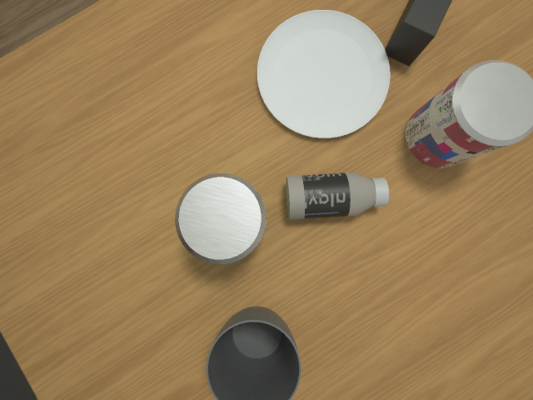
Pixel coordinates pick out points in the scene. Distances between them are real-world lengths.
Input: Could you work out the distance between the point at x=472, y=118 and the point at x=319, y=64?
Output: Approx. 7 inches.
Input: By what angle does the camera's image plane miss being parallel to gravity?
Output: Approx. 85°.
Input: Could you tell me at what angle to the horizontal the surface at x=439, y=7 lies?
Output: Approx. 0°.
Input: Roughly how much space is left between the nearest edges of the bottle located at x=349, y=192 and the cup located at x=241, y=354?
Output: Approx. 4 inches.
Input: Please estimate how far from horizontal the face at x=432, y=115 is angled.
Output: Approx. 90°.
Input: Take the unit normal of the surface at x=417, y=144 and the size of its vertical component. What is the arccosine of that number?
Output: Approx. 90°.
